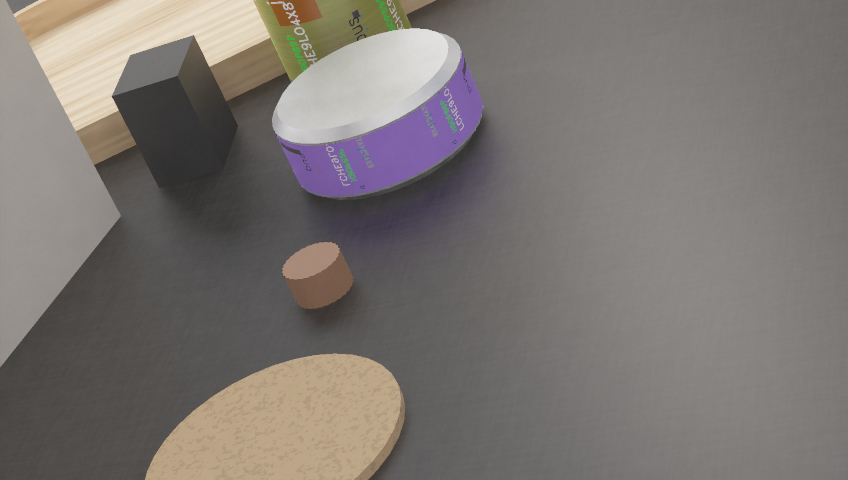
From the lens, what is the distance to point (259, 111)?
948 mm

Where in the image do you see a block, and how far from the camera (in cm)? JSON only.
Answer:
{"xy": [175, 111], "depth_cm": 89.7}

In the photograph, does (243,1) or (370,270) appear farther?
(243,1)

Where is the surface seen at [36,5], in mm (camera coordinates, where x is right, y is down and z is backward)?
(-214, -130, -1128)

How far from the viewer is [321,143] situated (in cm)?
82.3

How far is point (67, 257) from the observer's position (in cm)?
87.6

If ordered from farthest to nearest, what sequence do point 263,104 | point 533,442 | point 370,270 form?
1. point 263,104
2. point 370,270
3. point 533,442

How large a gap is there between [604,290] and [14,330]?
0.267 meters

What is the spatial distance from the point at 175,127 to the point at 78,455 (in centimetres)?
19.7

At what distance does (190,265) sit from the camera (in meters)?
0.846

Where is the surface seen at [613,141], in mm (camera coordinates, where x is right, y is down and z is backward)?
(74, -39, -800)

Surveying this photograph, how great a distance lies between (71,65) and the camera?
1.079 metres

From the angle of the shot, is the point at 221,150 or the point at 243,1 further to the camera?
the point at 243,1

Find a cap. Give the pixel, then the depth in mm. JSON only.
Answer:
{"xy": [317, 275], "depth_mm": 771}

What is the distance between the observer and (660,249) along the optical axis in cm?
72.2

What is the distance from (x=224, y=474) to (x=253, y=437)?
0.75 inches

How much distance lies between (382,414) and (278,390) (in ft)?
0.176

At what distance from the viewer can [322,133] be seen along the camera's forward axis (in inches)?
32.39

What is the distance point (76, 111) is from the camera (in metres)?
1.023
